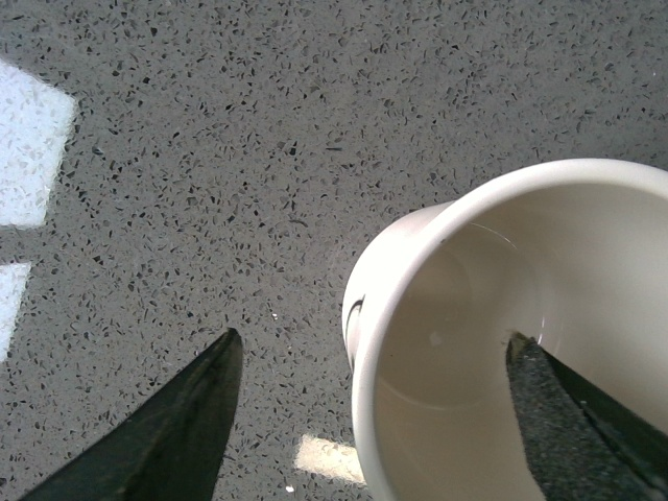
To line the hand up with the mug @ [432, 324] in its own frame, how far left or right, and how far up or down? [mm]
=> right: 30 mm and down: 35 mm
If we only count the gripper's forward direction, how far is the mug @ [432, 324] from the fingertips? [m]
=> 0.050 m
